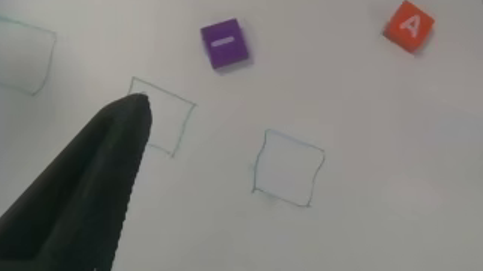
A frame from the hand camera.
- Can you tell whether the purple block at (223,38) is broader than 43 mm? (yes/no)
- No
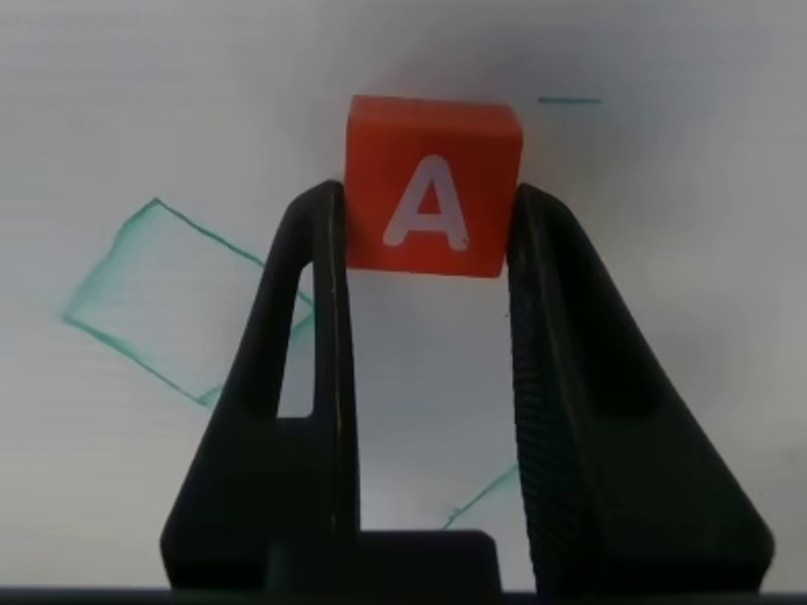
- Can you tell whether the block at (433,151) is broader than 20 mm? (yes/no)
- Yes
